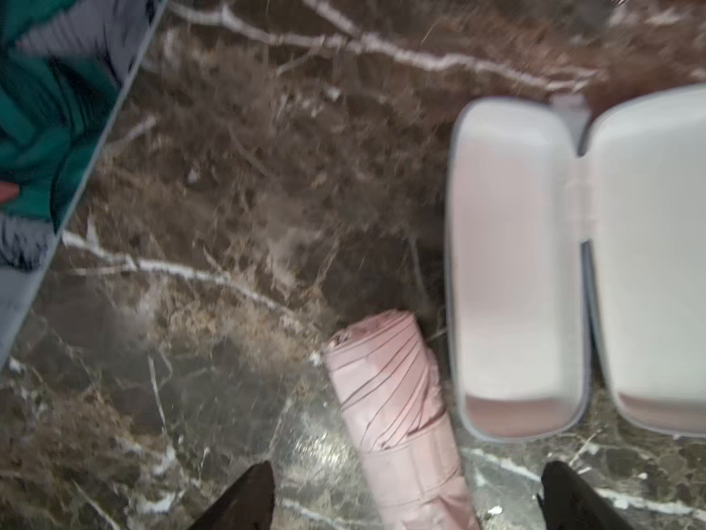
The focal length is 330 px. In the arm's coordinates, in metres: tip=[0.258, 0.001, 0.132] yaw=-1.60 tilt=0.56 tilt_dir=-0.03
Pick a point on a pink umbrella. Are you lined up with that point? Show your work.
Pink umbrella: pixel (397, 426)
Going straight down, the gripper lands at: (402, 410)
Offset right in the image ≈ -0.002 m
Offset up in the image ≈ -0.007 m
Image right, in the arm's axes = (cos(yaw), sin(yaw)) = (cos(-1.60), sin(-1.60)) = (-0.029, -1.000)
Image up, in the arm's axes = (-sin(yaw), cos(yaw)) = (1.000, -0.029)
Move = offset right × image right + offset up × image up = -0.002 × (-0.029, -1.000) + (-0.007) × (1.000, -0.029) = (-0.007, 0.002) m
New position = tip + move = (0.258, 0.001) + (-0.007, 0.002) = (0.251, 0.003) m
Distance to move = √((-0.007)² + 0.002²) = 0.007 m
Lined up (within 0.02 m)? 0.007 < 0.02, so yes
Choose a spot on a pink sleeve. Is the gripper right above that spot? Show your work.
Pink sleeve: pixel (415, 456)
Going straight down, the gripper lands at: (402, 410)
Offset right in the image ≈ 0.007 m
Offset up in the image ≈ -0.021 m
Image right, in the arm's axes = (cos(yaw), sin(yaw)) = (cos(-1.60), sin(-1.60)) = (-0.029, -1.000)
Image up, in the arm's axes = (-sin(yaw), cos(yaw)) = (1.000, -0.029)
Move = offset right × image right + offset up × image up = 0.007 × (-0.029, -1.000) + (-0.021) × (1.000, -0.029) = (-0.021, -0.006) m
New position = tip + move = (0.258, 0.001) + (-0.021, -0.006) = (0.237, -0.005) m
Distance to move = √((-0.021)² + (-0.006)²) = 0.022 m
Lined up (within 0.02 m)? 0.022 ≥ 0.02, so no
